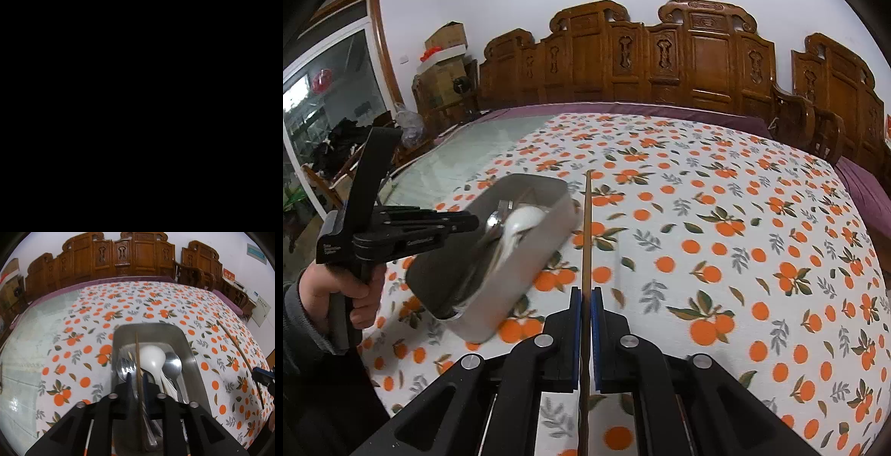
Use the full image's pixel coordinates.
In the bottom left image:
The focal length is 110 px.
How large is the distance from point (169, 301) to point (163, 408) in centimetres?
38.2

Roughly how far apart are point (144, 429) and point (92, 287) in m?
0.605

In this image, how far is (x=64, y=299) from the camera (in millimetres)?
396

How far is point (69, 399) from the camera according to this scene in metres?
0.146

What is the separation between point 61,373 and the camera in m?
0.175

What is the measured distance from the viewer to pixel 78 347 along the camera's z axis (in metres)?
0.216

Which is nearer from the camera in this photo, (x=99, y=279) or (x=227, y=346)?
(x=227, y=346)

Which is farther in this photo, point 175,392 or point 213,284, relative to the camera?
point 213,284

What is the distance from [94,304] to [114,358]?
0.908 feet

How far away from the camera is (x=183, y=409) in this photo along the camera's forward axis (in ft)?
0.214

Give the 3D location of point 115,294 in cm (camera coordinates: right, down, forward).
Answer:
(-8.8, -21.6, 37.7)

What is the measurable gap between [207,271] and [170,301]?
129.2 cm

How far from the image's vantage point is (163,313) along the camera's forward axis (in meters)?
0.301

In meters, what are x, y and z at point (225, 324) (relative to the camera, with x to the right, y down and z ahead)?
(0.342, -0.095, 0.299)

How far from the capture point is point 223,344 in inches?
9.28

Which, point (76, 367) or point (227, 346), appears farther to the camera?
point (227, 346)

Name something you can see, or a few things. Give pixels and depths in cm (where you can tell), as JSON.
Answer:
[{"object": "fork", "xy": [125, 368], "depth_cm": 17.0}, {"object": "brown chopstick", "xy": [137, 359], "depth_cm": 17.4}, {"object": "steel tray", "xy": [191, 351], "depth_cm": 15.1}, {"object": "glass-topped table", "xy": [25, 344]}, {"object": "white ladle", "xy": [151, 358], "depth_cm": 17.4}, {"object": "steel spoon", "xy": [172, 365], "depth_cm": 17.5}]

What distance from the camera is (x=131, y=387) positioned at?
0.309 ft
